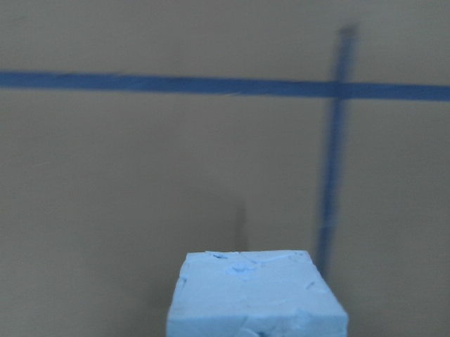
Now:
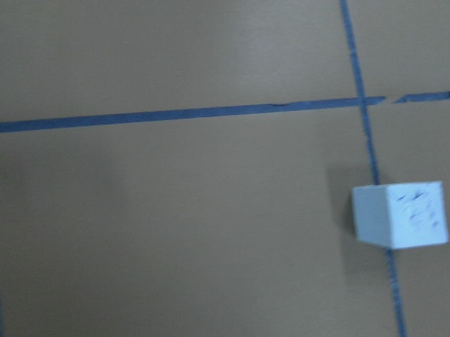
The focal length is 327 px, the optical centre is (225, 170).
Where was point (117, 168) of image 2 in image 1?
[413, 175]
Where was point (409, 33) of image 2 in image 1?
out of view
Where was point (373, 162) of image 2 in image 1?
out of view
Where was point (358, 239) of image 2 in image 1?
out of view
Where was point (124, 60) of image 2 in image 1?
out of view
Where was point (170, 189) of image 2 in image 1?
out of view
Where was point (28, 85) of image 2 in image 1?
[307, 18]
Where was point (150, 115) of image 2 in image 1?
out of view
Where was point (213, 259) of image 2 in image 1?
out of view
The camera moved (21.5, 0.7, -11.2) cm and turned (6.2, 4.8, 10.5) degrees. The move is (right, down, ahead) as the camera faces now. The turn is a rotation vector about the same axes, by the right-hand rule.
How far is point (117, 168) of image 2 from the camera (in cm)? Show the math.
Same point in image 1: (413, 175)
Lens distortion: small
Without the rotation = (413, 175) rotated by (-6.2, -4.8, -10.5) degrees = (380, 179)
Shift in x = 380 − 117 = 263 px
Pixels from centre = 380 − 225 = 155 px
Depth = (focal length × move right − pixels from centre × move ahead) ÷ shift = (327 × 21.5 − 155 × (-11.2)) ÷ 263 = (7030.5 − (-1736)) ÷ 263 = 8766.5 ÷ 263 = 33.3 cm
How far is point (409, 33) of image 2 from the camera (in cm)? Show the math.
Same point in image 1: out of view, so can't triangulate
Estimated depth ≈ 39.7 cm
